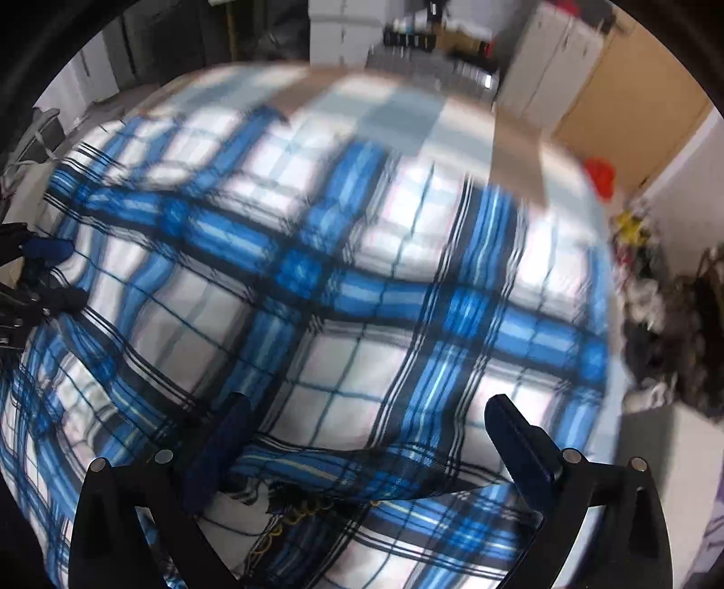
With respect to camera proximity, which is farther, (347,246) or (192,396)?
(347,246)

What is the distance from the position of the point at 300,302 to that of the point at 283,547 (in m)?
0.105

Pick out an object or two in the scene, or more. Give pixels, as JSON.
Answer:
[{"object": "tan door", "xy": [634, 94]}, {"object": "fringe", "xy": [300, 515]}]

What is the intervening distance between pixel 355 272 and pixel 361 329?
0.027m

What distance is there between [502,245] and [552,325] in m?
0.046

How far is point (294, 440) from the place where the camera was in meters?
0.096

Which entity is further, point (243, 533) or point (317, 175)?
point (317, 175)

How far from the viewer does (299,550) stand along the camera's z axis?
0.078 m

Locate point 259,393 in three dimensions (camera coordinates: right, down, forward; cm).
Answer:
(-4.4, 3.1, 10.1)

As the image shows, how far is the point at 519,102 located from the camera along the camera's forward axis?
0.710 metres

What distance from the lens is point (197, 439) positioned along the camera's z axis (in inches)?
2.62

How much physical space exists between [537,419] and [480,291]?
65 millimetres

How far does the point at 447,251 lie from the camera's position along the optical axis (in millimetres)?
124

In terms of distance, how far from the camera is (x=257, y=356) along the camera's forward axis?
0.106 metres

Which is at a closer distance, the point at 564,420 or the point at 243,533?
the point at 243,533

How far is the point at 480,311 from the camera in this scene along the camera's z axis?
115mm

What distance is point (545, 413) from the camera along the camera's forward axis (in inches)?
4.10

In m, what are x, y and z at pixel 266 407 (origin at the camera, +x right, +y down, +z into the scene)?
(-0.041, 0.036, 0.100)
